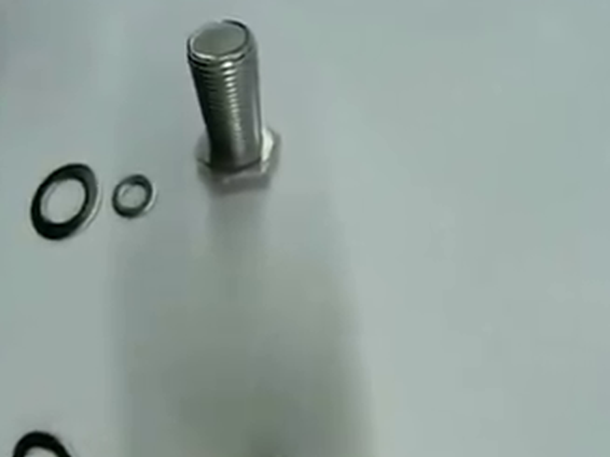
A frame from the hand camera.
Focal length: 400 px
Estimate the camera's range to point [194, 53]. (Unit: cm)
9.8
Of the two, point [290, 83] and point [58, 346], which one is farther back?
point [290, 83]
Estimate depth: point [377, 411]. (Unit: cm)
12.8
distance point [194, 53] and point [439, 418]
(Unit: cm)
14.4
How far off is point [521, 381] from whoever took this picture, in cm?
13.6
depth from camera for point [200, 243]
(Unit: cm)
14.7
